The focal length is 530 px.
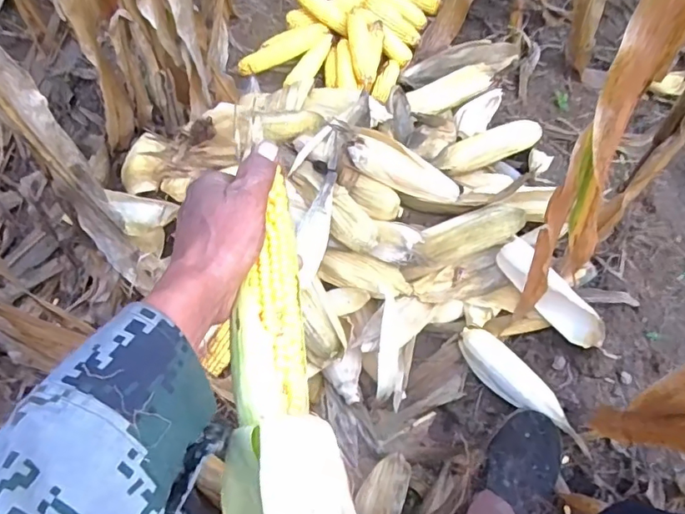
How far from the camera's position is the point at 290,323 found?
386 millimetres

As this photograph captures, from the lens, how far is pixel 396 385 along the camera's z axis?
33.69 inches

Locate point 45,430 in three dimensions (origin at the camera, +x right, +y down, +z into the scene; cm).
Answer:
(-14.6, 8.6, 25.8)

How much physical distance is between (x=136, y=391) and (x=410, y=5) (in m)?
1.35

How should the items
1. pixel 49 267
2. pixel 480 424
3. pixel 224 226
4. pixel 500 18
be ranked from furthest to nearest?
pixel 500 18 > pixel 49 267 > pixel 480 424 > pixel 224 226

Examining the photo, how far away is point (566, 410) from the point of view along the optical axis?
82.7cm

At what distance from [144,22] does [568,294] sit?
78.6cm

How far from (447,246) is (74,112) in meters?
0.84

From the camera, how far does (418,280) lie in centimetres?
90.0

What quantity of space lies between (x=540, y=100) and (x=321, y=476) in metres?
1.11

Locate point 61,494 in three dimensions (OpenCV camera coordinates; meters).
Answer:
(-0.131, 0.111, 0.244)

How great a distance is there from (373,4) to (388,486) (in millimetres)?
1153

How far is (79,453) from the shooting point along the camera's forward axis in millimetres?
256

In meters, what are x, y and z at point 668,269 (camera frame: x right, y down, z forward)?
(0.618, 0.025, 1.016)

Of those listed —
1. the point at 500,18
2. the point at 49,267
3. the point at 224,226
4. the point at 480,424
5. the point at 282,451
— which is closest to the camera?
the point at 282,451

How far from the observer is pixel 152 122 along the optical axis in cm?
104.1

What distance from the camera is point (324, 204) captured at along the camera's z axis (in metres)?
0.85

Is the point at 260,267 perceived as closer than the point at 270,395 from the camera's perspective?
No

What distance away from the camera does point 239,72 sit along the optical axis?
117.9 centimetres

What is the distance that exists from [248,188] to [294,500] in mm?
207

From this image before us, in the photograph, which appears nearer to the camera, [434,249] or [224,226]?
[224,226]

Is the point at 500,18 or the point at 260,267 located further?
the point at 500,18

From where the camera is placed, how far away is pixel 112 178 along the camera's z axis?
1055mm
